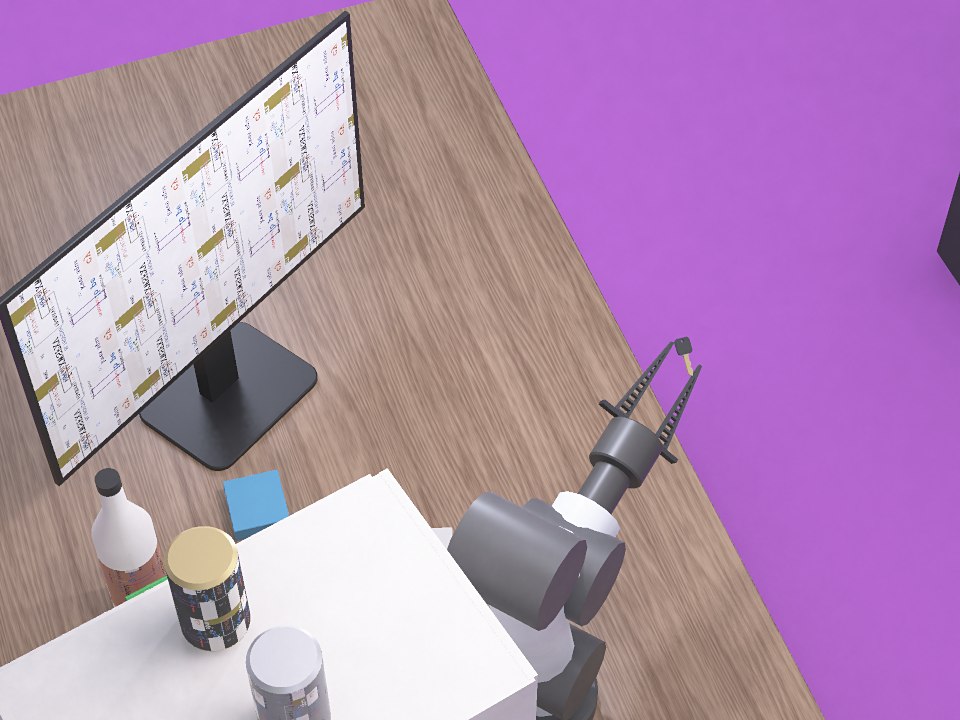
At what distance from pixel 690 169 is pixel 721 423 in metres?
0.679

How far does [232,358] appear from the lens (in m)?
2.665

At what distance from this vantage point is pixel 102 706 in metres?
1.739

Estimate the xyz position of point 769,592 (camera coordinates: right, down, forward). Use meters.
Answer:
(0.537, 0.431, 3.520)

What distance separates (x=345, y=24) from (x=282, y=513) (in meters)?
0.655

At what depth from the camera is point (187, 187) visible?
7.660 feet

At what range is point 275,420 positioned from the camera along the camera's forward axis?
2666 millimetres

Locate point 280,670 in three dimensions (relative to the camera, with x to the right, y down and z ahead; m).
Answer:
(-0.171, 0.266, 1.624)

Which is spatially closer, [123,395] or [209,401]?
[123,395]

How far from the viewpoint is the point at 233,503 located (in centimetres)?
256.5

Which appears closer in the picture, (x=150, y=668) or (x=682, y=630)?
(x=150, y=668)

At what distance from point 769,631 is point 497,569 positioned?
0.637 meters

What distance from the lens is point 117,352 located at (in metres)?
2.397

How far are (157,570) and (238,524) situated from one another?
17.2 centimetres

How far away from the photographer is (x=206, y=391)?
2.670 m

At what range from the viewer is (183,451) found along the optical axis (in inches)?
104.07

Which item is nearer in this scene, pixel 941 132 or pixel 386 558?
pixel 386 558
